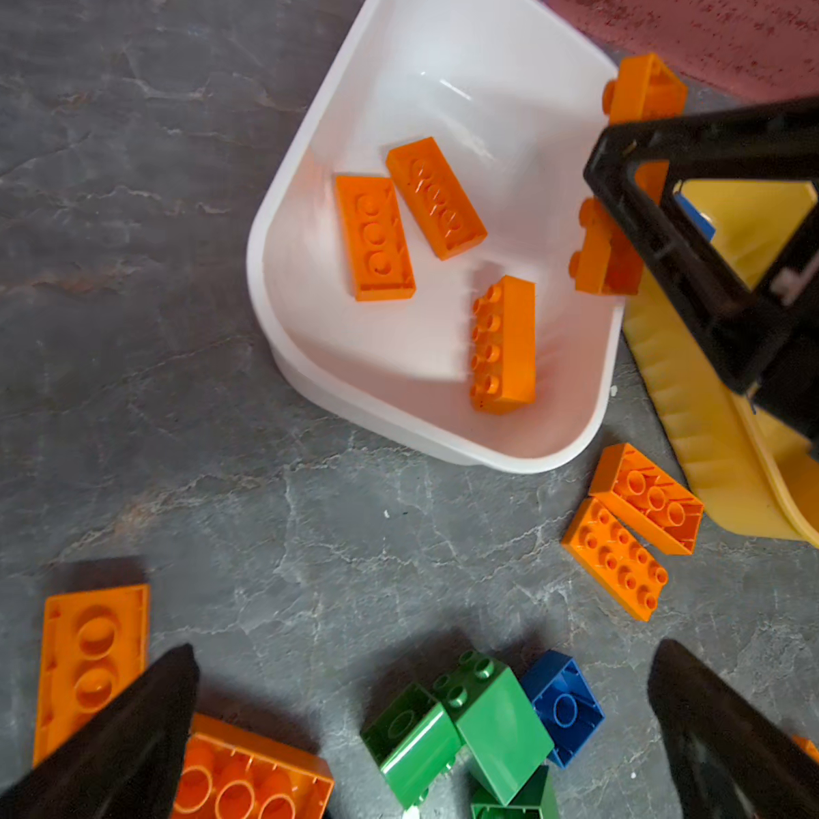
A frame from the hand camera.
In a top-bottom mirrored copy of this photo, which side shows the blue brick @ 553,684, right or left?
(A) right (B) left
A
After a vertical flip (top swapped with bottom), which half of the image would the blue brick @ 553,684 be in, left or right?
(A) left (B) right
B
